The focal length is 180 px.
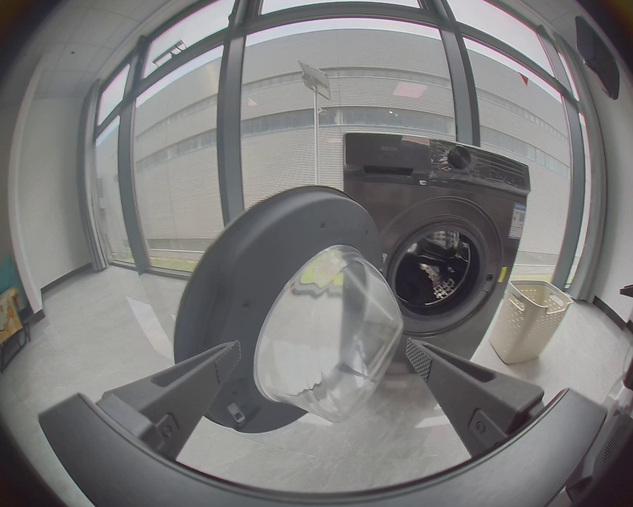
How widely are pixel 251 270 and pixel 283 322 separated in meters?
0.080

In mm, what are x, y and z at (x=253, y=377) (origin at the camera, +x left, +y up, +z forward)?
(78, -152, 184)

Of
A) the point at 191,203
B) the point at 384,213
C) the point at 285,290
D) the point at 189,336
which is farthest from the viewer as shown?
the point at 191,203

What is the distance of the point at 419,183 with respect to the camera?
1.233ft

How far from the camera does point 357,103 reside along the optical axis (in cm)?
74.8

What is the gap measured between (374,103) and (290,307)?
42.06 inches

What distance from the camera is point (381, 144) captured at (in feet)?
1.197

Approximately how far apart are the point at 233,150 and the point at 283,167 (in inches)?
14.15

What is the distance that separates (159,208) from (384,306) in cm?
196.5

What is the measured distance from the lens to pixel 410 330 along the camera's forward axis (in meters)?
0.527

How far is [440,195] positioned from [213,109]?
4.873 feet

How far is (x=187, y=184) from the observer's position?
1180 mm

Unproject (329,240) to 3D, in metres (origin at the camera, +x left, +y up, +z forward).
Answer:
(-0.018, 0.018, 0.239)

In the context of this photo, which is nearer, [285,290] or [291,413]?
[285,290]

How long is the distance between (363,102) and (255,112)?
2.270 feet

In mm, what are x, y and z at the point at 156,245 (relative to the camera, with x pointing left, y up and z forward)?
(1661, 86, 1460)

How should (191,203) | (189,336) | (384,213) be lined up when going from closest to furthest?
1. (189,336)
2. (384,213)
3. (191,203)

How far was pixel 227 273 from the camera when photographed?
145 millimetres

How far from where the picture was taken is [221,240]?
15.1cm

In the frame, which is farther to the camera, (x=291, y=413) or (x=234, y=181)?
(x=234, y=181)

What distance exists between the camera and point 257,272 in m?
0.164

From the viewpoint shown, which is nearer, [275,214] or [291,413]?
[275,214]

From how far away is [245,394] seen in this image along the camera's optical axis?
17.8 cm
